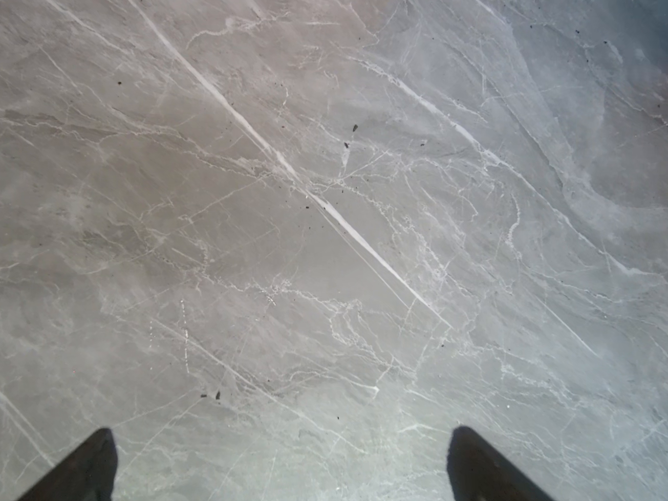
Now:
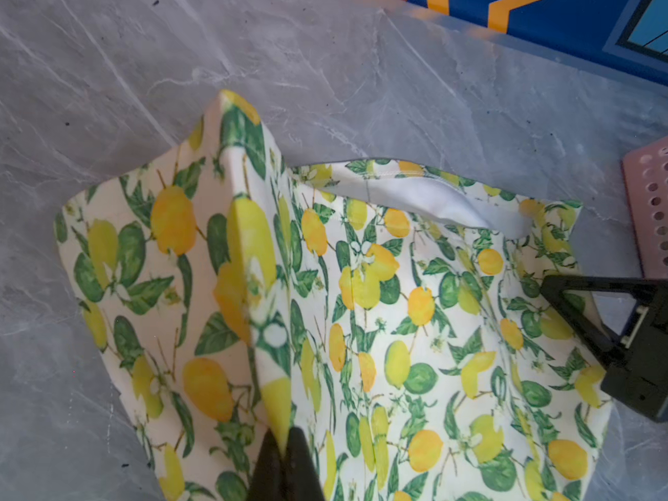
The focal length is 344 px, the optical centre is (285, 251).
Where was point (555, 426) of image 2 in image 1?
moved
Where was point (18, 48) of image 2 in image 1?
[70, 19]
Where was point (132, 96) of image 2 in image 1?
[174, 51]
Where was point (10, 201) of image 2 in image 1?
[80, 157]
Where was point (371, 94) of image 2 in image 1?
[404, 22]
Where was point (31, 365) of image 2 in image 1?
[115, 299]
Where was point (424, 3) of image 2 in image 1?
out of view
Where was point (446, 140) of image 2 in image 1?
[487, 61]
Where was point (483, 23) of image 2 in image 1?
out of view
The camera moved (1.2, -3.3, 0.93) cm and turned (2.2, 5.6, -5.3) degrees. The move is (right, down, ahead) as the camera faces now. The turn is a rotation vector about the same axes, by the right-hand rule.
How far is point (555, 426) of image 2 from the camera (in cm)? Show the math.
Same point in image 1: it moved, so can't triangulate
Depth by eye ≈ 26.8 cm
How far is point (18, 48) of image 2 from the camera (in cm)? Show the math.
Same point in image 1: (70, 19)
Lens distortion: small, but non-square pixels can throw off triangulation
Depth by eye ≈ 21.0 cm
